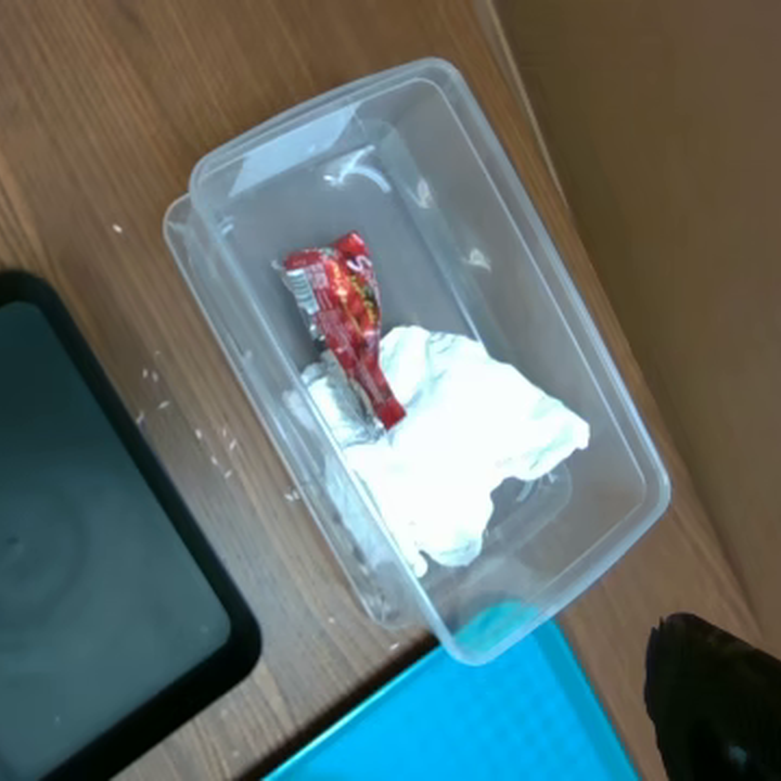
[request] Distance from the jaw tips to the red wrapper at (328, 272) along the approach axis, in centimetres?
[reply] 38.2 centimetres
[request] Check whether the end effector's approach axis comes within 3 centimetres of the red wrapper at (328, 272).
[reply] no
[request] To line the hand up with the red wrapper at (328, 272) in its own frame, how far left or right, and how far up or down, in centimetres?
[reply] right by 0.8 centimetres and down by 6.1 centimetres
